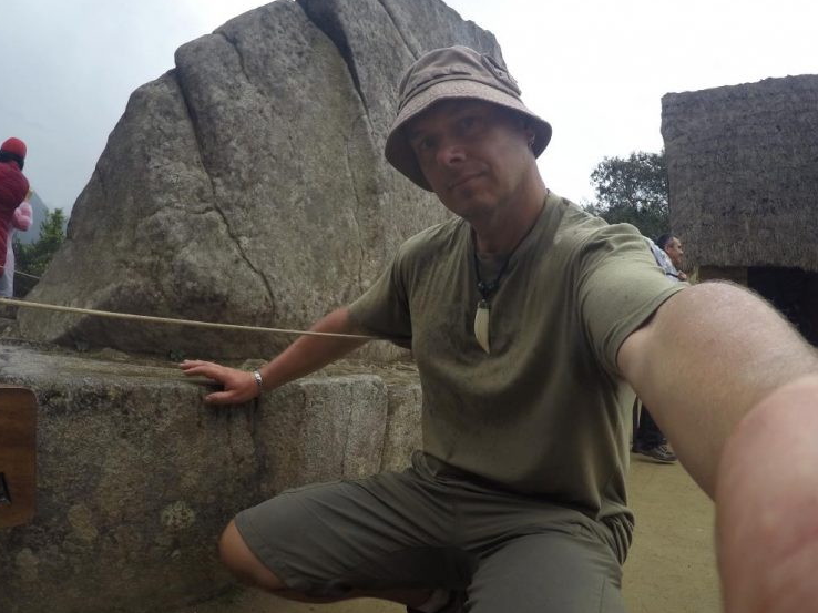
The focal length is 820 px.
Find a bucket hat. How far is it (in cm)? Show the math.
Location: (452, 84)
Edges: (386, 139), (512, 75)
Span in the image = √((512 − 386)² + (139 − 75)²) = 141 px
True span ≈ 26.8 cm
Depth = focal length × true span ÷ span in the image = 820 × 26.8 ÷ 141 = 155.9 cm
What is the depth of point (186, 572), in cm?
177.5
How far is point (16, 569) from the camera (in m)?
1.576
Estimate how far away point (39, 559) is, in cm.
159.2
